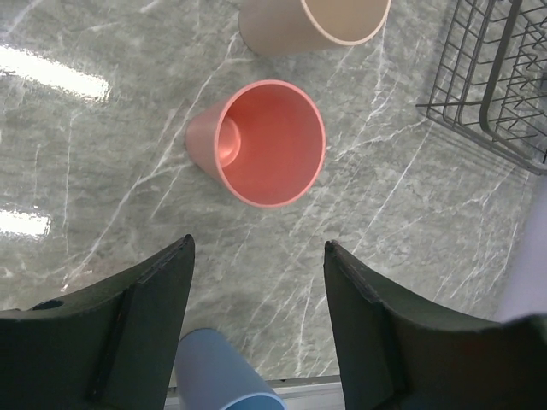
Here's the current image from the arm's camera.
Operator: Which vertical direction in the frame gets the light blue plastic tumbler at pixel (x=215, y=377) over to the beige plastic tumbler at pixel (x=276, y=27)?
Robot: Up.
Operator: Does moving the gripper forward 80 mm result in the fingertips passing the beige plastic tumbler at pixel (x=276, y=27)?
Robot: No.
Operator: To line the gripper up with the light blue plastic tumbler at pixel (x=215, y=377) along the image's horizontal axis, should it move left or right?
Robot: Left.
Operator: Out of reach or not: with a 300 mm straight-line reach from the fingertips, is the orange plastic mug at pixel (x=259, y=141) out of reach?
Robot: No.
